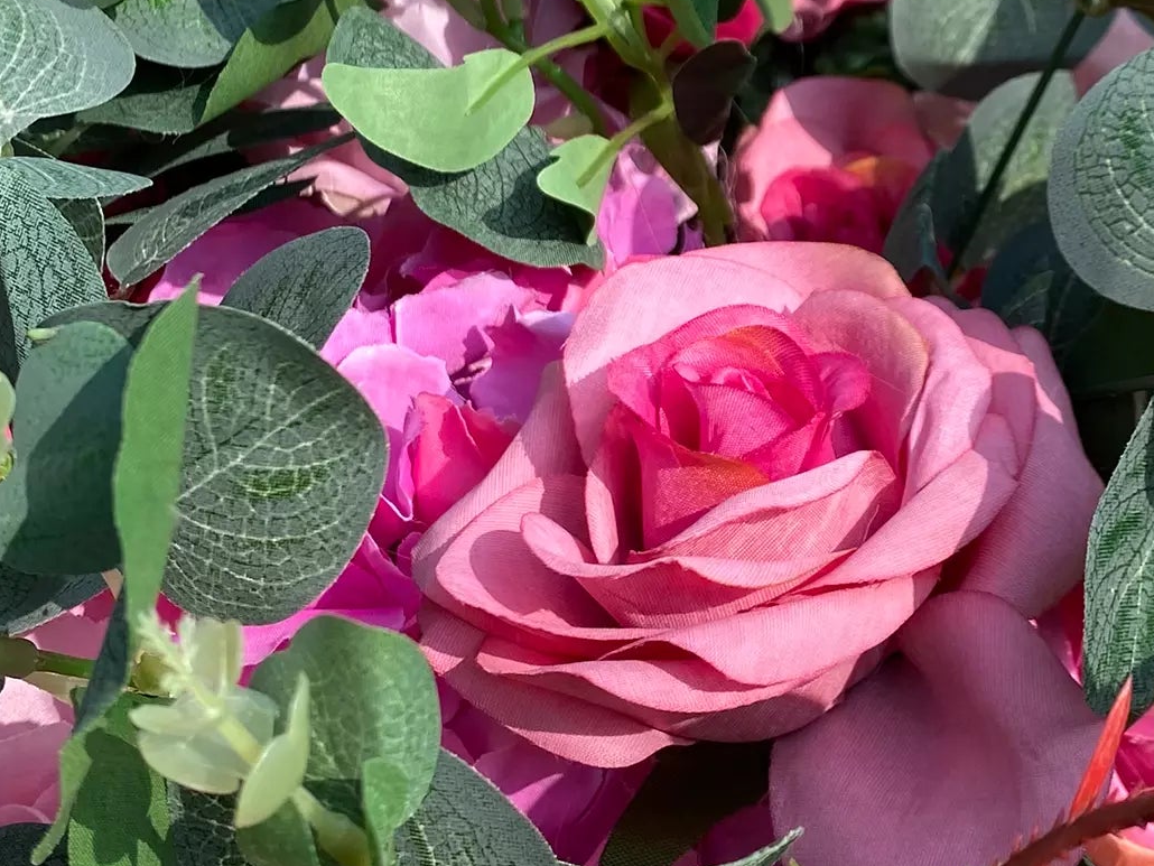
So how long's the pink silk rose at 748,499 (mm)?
95
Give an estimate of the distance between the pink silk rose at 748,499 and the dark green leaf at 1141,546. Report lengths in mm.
52
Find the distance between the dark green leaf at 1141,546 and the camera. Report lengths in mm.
387
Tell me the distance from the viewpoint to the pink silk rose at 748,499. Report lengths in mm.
400
